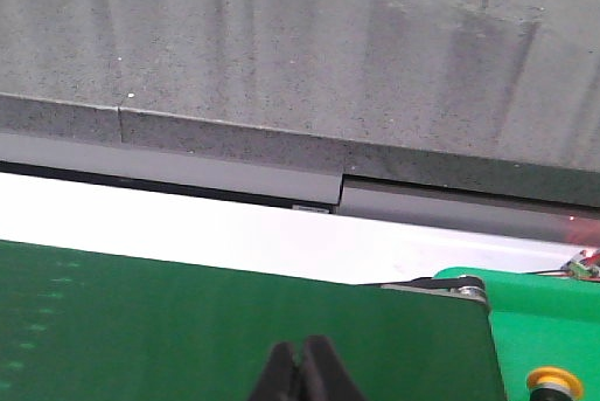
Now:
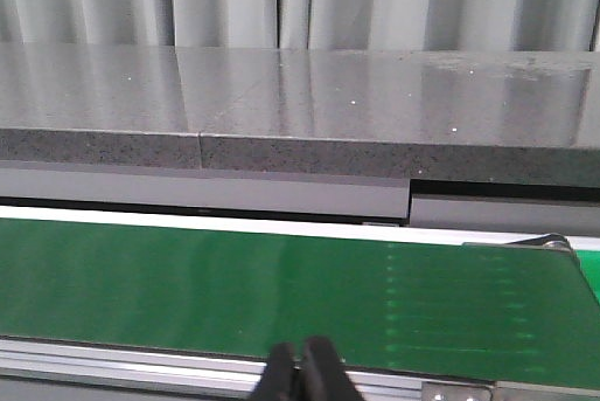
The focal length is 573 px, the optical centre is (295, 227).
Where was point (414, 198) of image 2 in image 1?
[346, 187]
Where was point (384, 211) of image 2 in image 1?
[315, 195]
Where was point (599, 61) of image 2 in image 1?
[551, 8]
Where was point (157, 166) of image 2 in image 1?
[72, 136]
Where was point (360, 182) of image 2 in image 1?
[291, 170]
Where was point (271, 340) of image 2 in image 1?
out of view
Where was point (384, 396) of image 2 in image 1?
out of view
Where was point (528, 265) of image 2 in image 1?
[441, 320]
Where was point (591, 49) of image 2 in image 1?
out of view
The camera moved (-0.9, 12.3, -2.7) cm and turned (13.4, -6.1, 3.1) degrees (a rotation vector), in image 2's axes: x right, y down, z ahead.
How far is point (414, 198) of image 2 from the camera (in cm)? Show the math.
Same point in image 1: (346, 187)
Lens distortion: small
With the camera's turn undone = (346, 187) rotated by (-13.4, 6.1, -3.1) degrees = (411, 318)
Parallax in y = 318 - 198 = 120 px
Pixels from centre = 318 - 227 = 91 px
Depth = (focal length · move down - pixels from centre · move ahead) / parallax = (573 · 12.3 - 91 · (-2.7)) / 120 = (7047.9 - (-245.7)) / 120 = 7293.6 / 120 = 60.8 cm
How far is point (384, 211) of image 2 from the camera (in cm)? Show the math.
Same point in image 1: (315, 195)
Lens distortion: small
With the camera's turn undone = (315, 195) rotated by (-13.4, 6.1, -3.1) degrees = (379, 328)
Parallax in y = 328 - 211 = 117 px
Pixels from centre = 328 - 227 = 101 px
Depth = (focal length · move down - pixels from centre · move ahead) / parallax = (573 · 12.3 - 101 · (-2.7)) / 117 = (7047.9 - (-272.7)) / 117 = 7320.6 / 117 = 62.6 cm
